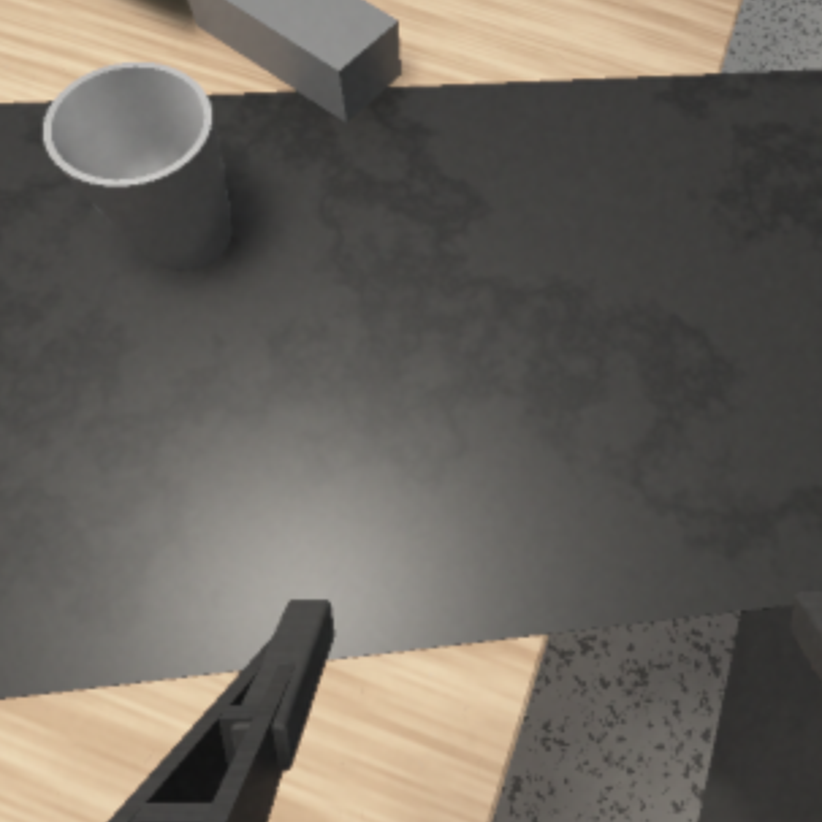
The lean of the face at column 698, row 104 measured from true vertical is 90°.
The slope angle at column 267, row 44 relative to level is 89°.
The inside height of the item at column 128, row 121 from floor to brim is 67 mm.
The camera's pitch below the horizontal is 67°.
